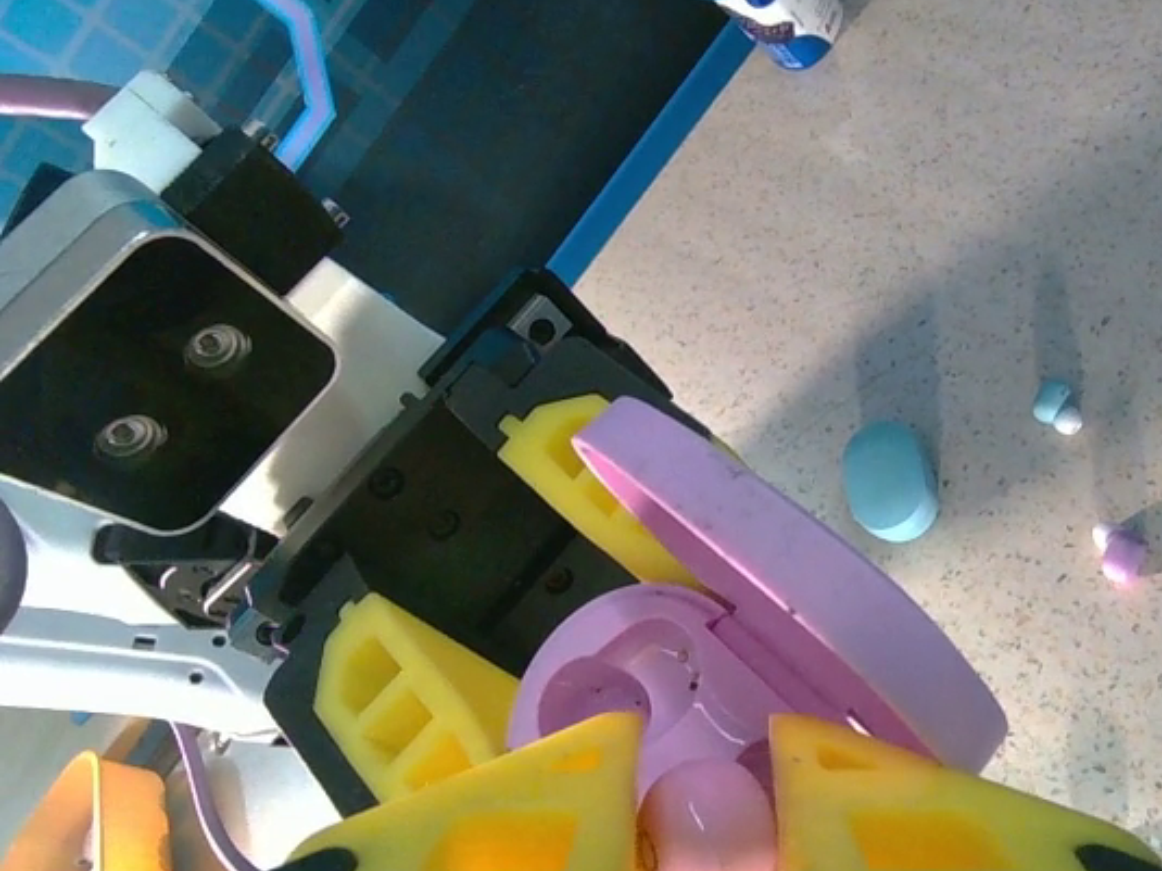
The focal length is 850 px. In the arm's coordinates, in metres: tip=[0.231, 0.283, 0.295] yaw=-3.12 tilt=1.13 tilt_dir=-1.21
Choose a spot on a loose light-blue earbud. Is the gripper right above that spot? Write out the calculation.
Loose light-blue earbud: at (1056, 407)
Where the gripper would land: (710, 759)
Gap right in the image: about 0.002 m
Gap up in the image: about 0.196 m
Image right, in the arm's axes = (cos(yaw), sin(yaw)) = (cos(-3.12), sin(-3.12)) = (-1.000, -0.022)
Image up, in the arm's axes = (-sin(yaw), cos(yaw)) = (0.022, -1.000)
Move = gap right * image right + gap up * image up = 0.002 * (-1.000, -0.022) + 0.196 * (0.022, -1.000) = (0.002, -0.196) m
New position = tip + move = (0.231, 0.283) + (0.002, -0.196) = (0.233, 0.087) m
Distance to move = sqrt(0.002^2 + (-0.196)^2) = 0.196 m
Lined up (within 0.02 m)? 0.196 >= 0.02, so no
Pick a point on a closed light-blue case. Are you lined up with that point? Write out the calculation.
Closed light-blue case: at (887, 483)
Where the gripper would land: (710, 759)
Gap right in the image: about -0.077 m (measured in the arm's xy plane; from this camera angle, the point appears right of the landing spot)
Gap up in the image: about 0.179 m
Image right, in the arm's axes = (cos(yaw), sin(yaw)) = (cos(-3.12), sin(-3.12)) = (-1.000, -0.022)
Image up, in the arm's axes = (-sin(yaw), cos(yaw)) = (0.022, -1.000)
Move = gap right * image right + gap up * image up = -0.077 * (-1.000, -0.022) + 0.179 * (0.022, -1.000) = (0.081, -0.177) m
New position = tip + move = (0.231, 0.283) + (0.081, -0.177) = (0.312, 0.106) m
Distance to move = sqrt(0.081^2 + (-0.177)^2) = 0.195 m
Lined up (within 0.02 m)? 0.195 >= 0.02, so no
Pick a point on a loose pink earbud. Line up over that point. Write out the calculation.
Loose pink earbud: at (1121, 550)
Where the gripper would land: (710, 759)
Gap right in the image: about 0.012 m
Gap up in the image: about 0.123 m
Image right, in the arm's axes = (cos(yaw), sin(yaw)) = (cos(-3.12), sin(-3.12)) = (-1.000, -0.022)
Image up, in the arm's axes = (-sin(yaw), cos(yaw)) = (0.022, -1.000)
Move = gap right * image right + gap up * image up = 0.012 * (-1.000, -0.022) + 0.123 * (0.022, -1.000) = (-0.009, -0.123) m
New position = tip + move = (0.231, 0.283) + (-0.009, -0.123) = (0.222, 0.160) m
Distance to move = sqrt((-0.009)^2 + (-0.123)^2) = 0.123 m
Lined up to begin with (within 0.02 m)? 0.123 >= 0.02, so no
